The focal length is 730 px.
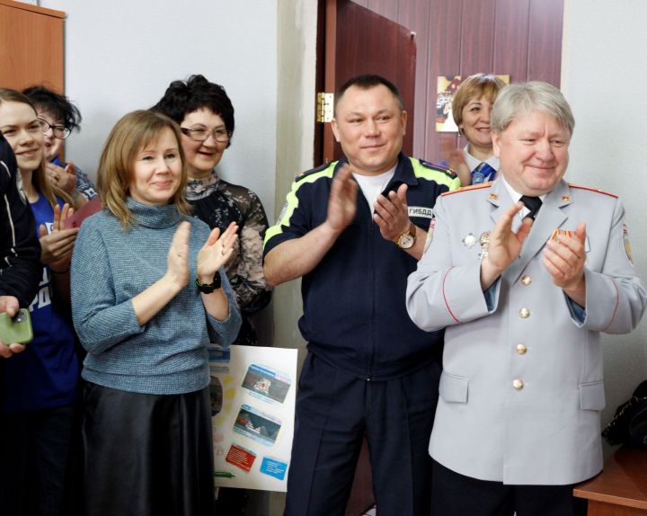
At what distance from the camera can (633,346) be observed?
2.13m

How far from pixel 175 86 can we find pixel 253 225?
1.74 ft

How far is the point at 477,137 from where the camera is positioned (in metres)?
2.59

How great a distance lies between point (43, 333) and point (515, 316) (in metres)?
1.28

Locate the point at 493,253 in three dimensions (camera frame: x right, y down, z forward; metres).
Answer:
(0.36, -0.01, 1.54)

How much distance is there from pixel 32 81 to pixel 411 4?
253 centimetres

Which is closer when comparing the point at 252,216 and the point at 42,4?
the point at 252,216

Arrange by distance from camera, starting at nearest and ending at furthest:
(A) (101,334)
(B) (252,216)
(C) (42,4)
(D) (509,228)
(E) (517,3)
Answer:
(D) (509,228)
(A) (101,334)
(B) (252,216)
(C) (42,4)
(E) (517,3)

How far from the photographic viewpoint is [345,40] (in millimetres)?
2955

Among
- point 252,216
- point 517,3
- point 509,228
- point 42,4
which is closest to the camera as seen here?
point 509,228

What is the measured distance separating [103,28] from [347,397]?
79.9 inches

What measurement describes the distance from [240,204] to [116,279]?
66 centimetres

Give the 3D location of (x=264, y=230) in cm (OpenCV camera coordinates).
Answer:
(-20, -9, 250)

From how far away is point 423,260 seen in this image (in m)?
1.78

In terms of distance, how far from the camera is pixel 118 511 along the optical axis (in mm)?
1876

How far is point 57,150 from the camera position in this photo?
2660mm

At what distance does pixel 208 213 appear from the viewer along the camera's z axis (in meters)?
2.43

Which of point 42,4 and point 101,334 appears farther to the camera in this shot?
point 42,4

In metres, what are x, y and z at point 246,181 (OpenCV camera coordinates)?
(-0.31, -0.31, 2.91)

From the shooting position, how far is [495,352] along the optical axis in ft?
5.43

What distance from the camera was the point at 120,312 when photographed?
6.10 feet

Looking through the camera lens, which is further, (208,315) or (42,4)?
(42,4)

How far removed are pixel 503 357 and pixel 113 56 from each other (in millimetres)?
2218
